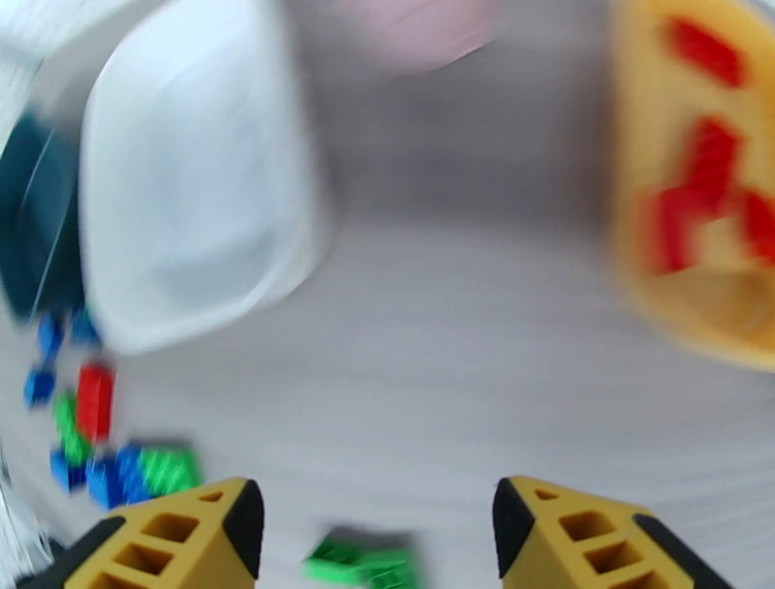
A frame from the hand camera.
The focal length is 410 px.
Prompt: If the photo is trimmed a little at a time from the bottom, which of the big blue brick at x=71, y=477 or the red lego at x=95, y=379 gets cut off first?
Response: the big blue brick

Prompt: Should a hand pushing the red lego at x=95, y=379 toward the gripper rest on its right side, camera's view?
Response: no

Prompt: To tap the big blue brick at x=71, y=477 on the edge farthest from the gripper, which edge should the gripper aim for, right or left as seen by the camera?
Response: left

